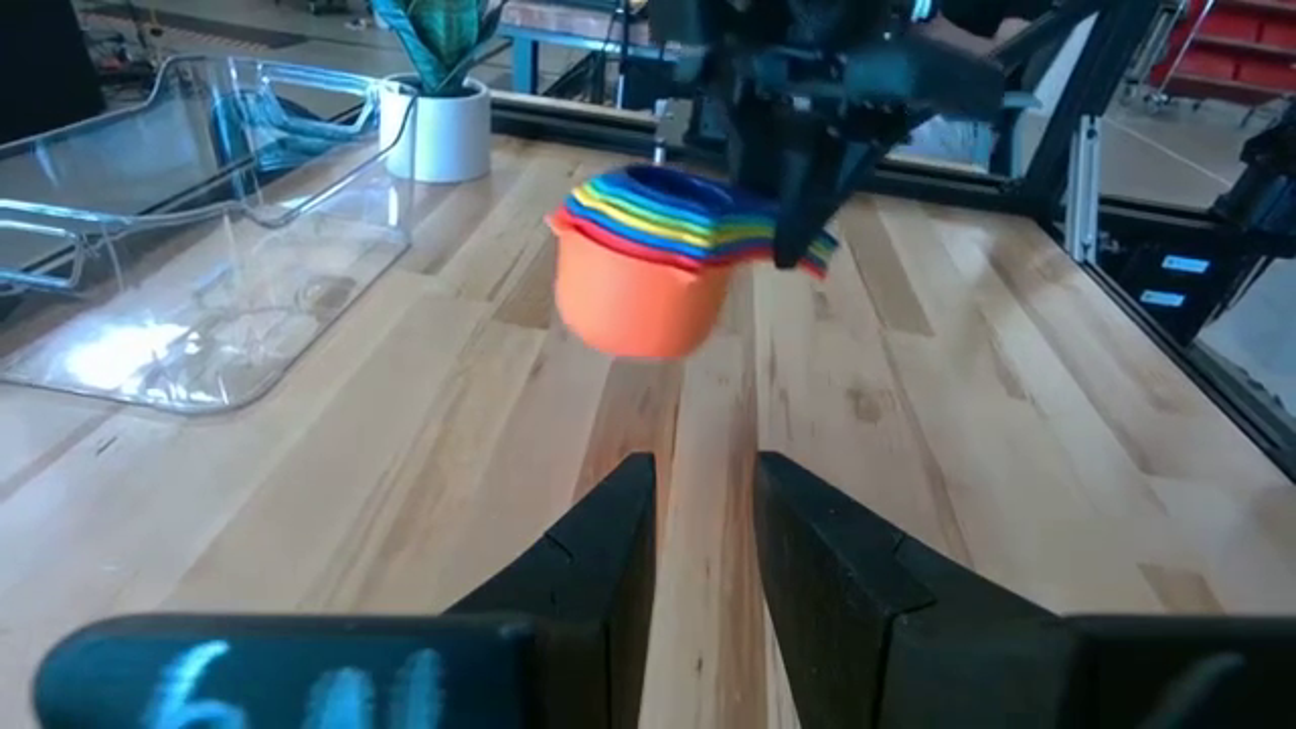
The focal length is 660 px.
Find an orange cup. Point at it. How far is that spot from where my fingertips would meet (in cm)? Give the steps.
Where the fingertips would meet: pixel (713, 485), depth ≈ 11.0 cm
Orange cup: pixel (636, 304), depth ≈ 28.7 cm
Ahead = object depth − fingertip depth = 28.7 − 11.0 = 17.7 cm
Right of the fingertips ≈ -1.7 cm
Down from the fingertips ≈ -4.8 cm
Straight-line distance = √(ahead² + right² + down²) = √(17.7² + (-1.7)² + (-4.8)²) = 18.4 cm
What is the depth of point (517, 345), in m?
0.398
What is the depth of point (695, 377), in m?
0.393
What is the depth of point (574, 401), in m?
0.360
